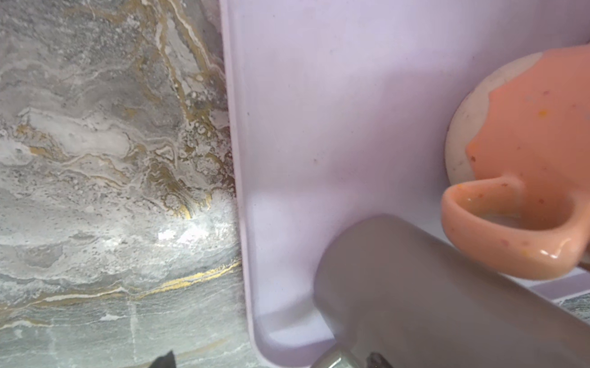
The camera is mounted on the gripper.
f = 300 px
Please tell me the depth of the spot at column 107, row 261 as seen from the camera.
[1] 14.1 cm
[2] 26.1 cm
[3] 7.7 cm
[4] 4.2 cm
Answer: 1
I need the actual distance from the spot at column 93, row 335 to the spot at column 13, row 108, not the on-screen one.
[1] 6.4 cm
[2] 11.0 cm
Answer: 2
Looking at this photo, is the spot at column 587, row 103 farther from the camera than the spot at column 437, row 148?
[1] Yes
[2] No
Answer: 2
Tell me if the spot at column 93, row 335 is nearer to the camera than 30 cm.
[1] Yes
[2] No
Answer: 1
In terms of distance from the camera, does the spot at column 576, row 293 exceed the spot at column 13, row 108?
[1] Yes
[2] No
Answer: 1
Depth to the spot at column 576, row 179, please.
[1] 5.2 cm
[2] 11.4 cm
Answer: 2
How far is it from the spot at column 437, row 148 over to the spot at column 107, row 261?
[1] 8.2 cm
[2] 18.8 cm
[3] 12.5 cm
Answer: 2
